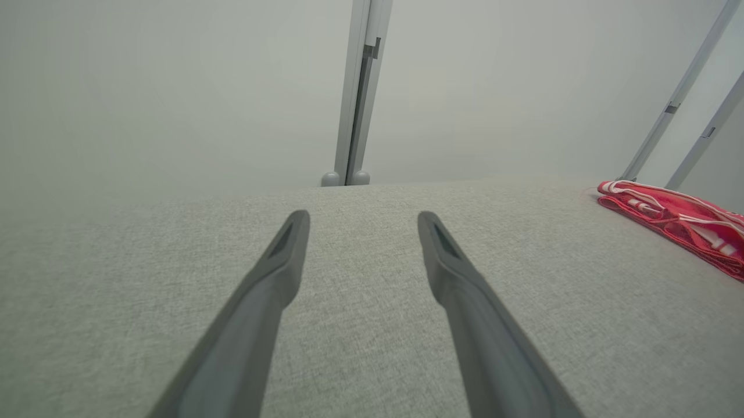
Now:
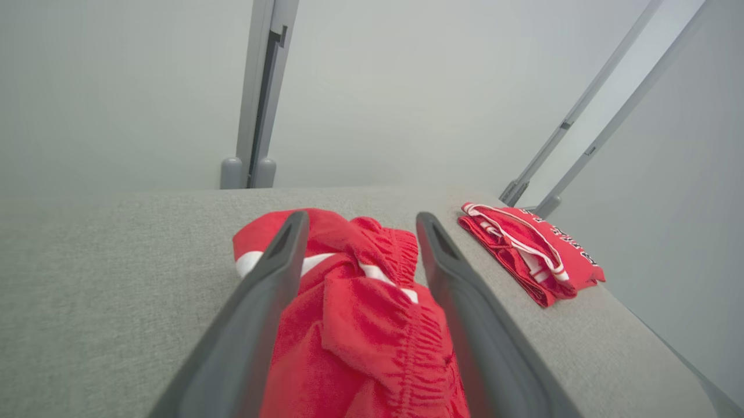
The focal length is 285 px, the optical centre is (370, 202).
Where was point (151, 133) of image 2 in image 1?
[264, 153]
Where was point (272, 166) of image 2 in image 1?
[366, 178]
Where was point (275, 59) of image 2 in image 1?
[369, 71]
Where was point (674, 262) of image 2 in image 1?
out of view
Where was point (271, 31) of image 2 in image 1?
[365, 45]
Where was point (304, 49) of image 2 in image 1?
[395, 57]
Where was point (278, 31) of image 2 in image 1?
[372, 44]
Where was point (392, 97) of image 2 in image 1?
[479, 96]
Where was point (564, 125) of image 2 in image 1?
[669, 109]
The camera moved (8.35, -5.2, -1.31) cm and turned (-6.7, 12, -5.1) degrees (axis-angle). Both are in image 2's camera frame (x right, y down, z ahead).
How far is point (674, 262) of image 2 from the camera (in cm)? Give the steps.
In image 1: out of view, so can't triangulate
Depth by eye ≈ 79.9 cm
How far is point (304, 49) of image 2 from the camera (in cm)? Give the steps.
In image 1: (395, 57)
Lens distortion: small
Corrected for the turn = (395, 57) rotated by (6.7, -12, 5.1) degrees = (350, 13)
Disparity in x = 350 − 304 = 46 px
Pixels from centre = 350 − 370 = -20 px
Depth = (focal length × move right − pixels from centre × move ahead) ÷ disparity = (285 × 8.35 − (-20) × (-1.31)) ÷ 46 = (2379.75 − 26.2) ÷ 46 = 2353.55 ÷ 46 = 51.2 cm
